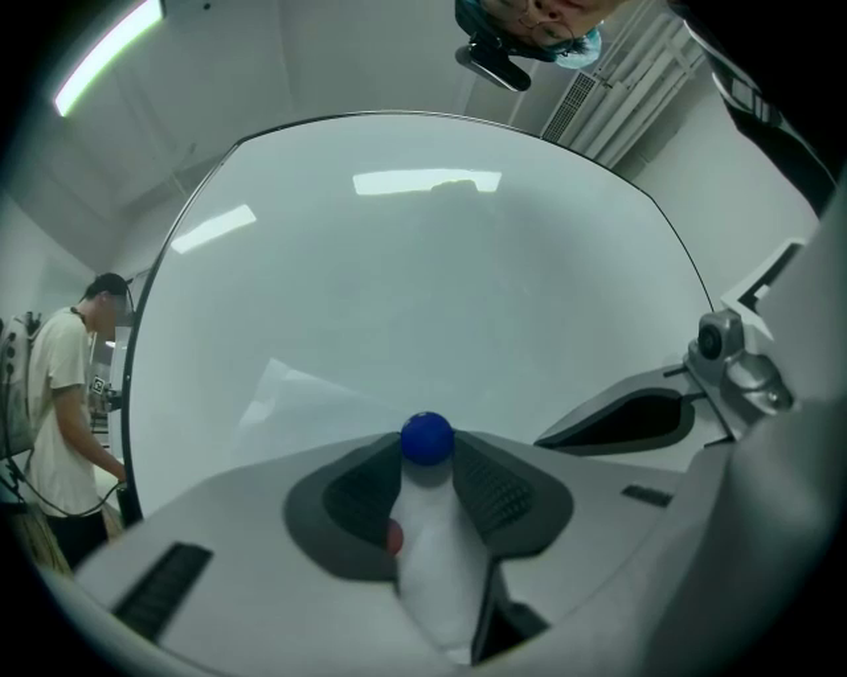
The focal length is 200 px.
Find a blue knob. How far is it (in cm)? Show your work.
Position in the image: (426, 439)
Endpoints: (401, 439), (453, 439)
Size in pixels = 453 - 401 = 52 px
Real size ≈ 2.8 cm
Distance from the camera = focal length * real size / size in pixels = 200 * 2.8 / 52 = 10.8 cm
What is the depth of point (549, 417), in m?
0.114
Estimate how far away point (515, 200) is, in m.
0.180
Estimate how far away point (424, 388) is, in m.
0.112
